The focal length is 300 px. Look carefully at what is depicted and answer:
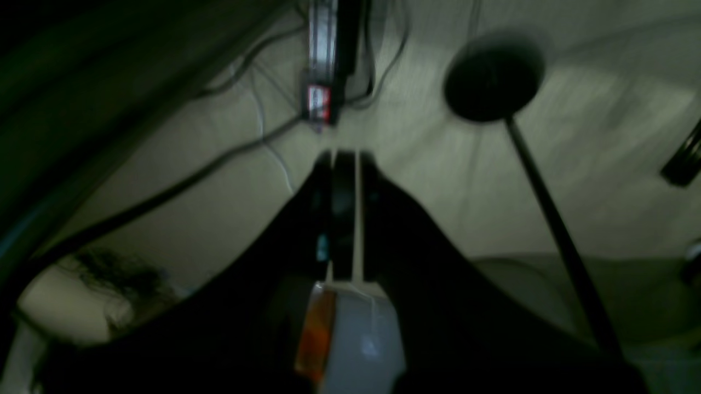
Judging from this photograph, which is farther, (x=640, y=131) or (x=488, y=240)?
(x=488, y=240)

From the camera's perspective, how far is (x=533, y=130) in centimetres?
35.2

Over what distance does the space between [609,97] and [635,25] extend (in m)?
0.070

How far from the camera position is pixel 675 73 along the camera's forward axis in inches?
11.46

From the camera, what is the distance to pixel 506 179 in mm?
402

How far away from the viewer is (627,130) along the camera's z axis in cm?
33.5

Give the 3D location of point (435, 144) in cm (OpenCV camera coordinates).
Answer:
(10.6, -6.7, 38.1)

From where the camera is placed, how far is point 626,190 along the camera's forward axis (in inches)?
15.23

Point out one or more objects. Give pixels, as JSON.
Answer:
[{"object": "round-based stand", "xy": [493, 76]}]

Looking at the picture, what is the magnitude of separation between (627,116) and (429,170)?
22.0 centimetres

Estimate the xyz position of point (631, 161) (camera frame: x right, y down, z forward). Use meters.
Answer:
(0.339, -0.044, 0.360)

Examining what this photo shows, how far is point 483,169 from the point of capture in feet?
1.300

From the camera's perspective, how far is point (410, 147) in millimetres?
387

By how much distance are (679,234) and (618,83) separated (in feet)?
0.928

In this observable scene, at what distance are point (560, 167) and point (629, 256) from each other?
232mm

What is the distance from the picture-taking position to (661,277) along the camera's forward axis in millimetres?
486
